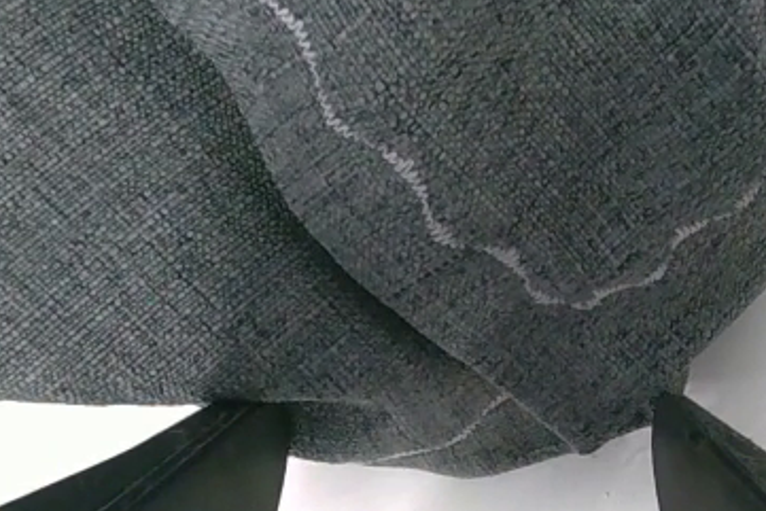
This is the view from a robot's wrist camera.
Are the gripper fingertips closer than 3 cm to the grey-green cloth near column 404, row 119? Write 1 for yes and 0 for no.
0
